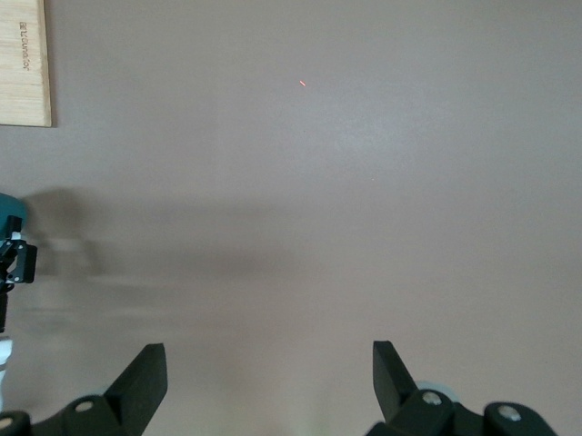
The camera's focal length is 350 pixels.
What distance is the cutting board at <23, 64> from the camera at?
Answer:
21.4 inches
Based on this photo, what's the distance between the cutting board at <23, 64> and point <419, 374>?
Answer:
33.7 inches
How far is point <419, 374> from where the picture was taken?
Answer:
25.9 inches
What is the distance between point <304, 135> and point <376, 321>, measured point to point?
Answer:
13.9 inches
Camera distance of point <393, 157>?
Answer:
23.2 inches
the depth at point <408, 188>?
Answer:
23.5 inches
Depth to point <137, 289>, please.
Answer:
24.8 inches
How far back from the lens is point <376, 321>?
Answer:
25.1 inches
